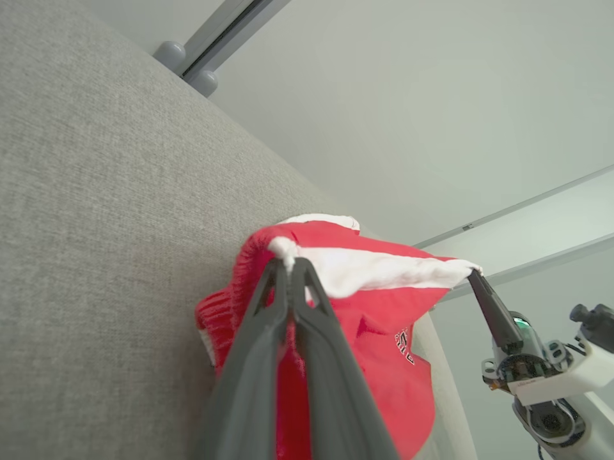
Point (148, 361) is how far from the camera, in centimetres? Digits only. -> 11.3
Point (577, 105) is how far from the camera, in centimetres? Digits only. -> 78.7
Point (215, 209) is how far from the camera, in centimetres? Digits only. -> 19.1
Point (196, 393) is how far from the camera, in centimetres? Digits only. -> 12.4
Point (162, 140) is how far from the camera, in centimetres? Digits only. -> 18.2
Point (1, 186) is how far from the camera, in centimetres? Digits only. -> 9.8
